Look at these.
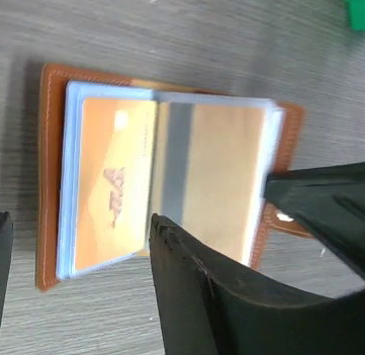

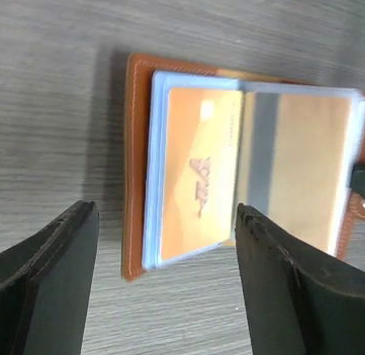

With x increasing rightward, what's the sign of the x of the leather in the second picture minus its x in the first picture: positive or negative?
Positive.
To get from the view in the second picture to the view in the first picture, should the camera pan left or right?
Right.
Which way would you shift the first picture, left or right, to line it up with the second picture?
Right.
